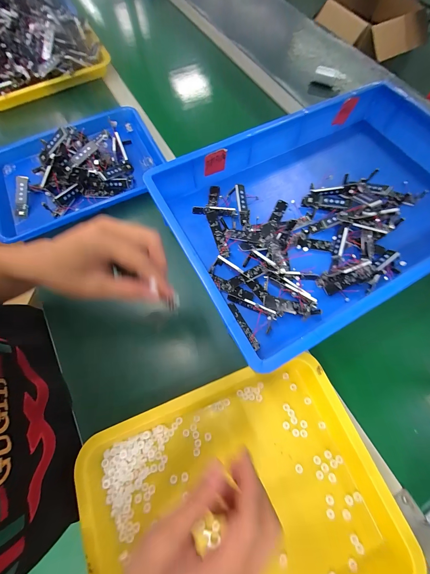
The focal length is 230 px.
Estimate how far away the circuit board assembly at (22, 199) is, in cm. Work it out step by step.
Edge pixels: (21, 175), (21, 217)
Real span ≈ 8.0 cm
Span in pixels = 217 - 175 = 42 px
Depth = focal length · real span / span in pixels = 230 · 8.0 / 42 = 43.8 cm
